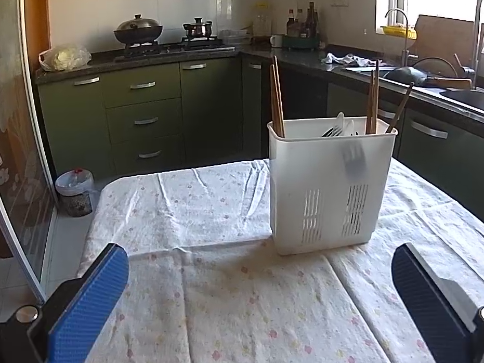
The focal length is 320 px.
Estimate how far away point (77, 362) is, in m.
0.066
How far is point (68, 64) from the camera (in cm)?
156.7
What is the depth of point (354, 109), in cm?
111.2
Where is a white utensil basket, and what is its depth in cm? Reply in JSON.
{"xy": [327, 182], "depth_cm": 34.9}
